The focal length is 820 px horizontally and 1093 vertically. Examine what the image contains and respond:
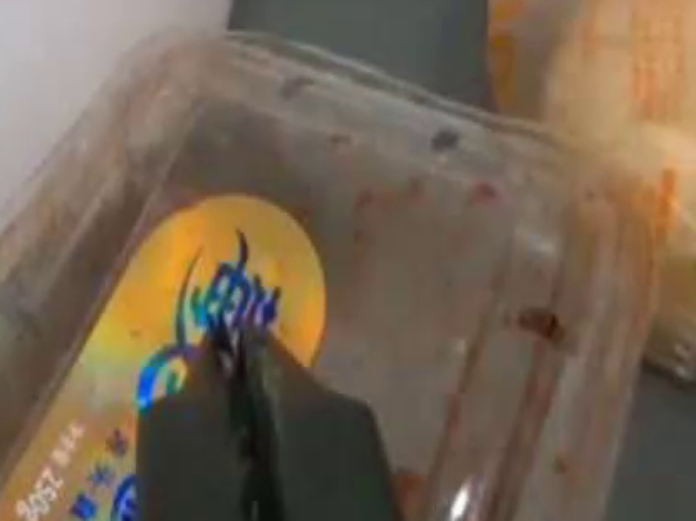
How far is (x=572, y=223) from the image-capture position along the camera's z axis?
16.6 cm

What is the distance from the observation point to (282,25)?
0.778ft

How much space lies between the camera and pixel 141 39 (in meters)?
0.195

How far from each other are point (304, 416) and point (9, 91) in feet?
0.318

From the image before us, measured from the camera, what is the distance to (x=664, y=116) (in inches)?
6.20

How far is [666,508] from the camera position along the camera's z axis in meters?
0.155

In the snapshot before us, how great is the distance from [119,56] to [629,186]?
0.111 meters

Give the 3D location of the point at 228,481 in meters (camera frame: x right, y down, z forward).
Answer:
(-0.016, 0.022, 0.107)

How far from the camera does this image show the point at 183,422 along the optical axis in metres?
0.115

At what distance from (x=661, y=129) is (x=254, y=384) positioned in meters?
0.082

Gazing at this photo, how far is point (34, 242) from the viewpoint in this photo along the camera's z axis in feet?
0.562

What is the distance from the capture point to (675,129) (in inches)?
6.17

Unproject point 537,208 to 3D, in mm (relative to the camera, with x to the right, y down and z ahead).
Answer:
(35, -7, 170)

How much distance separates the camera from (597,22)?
6.54 inches

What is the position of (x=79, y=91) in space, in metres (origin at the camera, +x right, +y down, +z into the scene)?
(-0.062, -0.030, 0.185)
